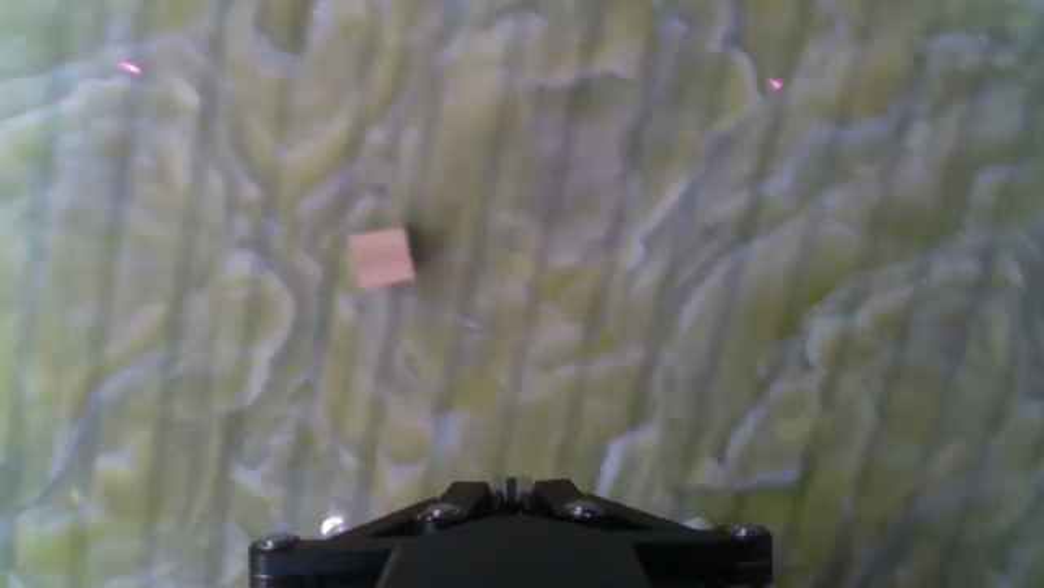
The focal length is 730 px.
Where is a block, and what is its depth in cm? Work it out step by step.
Location: (382, 258)
Opposite edges: (354, 263), (410, 253)
Apparent size = √((410 − 354)² + (263 − 253)²) = 57 px
Actual size ≈ 3.1 cm
Depth = focal length × actual size / apparent size = 730 × 3.1 / 57 = 39.7 cm
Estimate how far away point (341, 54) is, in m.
0.39
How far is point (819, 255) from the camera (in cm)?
46.4
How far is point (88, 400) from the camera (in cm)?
40.8
